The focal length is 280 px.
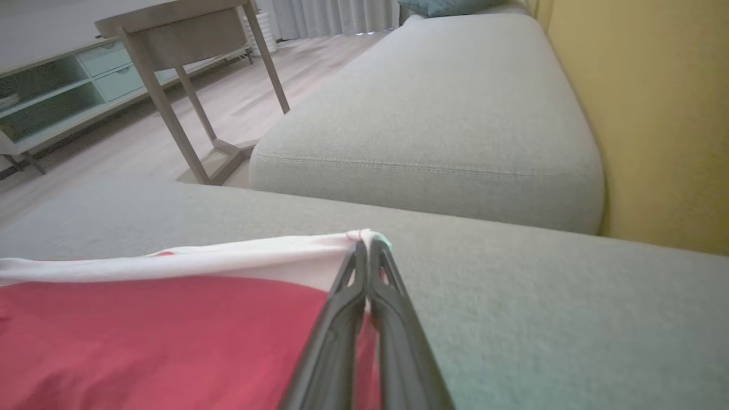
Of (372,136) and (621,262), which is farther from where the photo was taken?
(372,136)

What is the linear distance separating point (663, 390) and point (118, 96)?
2.552 meters

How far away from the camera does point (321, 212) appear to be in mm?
279

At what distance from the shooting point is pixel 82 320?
17.4 centimetres

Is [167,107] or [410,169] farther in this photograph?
[167,107]

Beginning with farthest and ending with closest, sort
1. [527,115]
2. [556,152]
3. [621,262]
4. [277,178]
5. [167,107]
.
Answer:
[167,107]
[277,178]
[527,115]
[556,152]
[621,262]

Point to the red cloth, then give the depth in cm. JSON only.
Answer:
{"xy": [143, 341], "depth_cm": 16.3}

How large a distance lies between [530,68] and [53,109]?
239.2 centimetres

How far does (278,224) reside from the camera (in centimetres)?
26.4

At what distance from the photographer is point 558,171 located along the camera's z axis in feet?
1.107

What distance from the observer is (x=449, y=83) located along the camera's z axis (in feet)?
1.623

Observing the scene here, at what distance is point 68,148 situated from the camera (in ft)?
5.607

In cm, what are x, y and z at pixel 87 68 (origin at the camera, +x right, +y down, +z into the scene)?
(-164.2, -94.8, 156.6)

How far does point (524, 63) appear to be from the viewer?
0.562m

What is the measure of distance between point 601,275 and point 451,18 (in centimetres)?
121.6

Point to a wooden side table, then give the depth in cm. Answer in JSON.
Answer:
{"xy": [190, 50], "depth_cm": 79.7}

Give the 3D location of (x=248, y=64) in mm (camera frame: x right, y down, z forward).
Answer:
(-1165, -1640, 2768)

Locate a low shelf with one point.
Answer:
(52, 97)

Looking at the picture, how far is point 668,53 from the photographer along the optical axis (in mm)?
270

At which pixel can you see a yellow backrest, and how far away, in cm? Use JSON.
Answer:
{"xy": [644, 102], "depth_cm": 30.6}

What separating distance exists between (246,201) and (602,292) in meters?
0.321
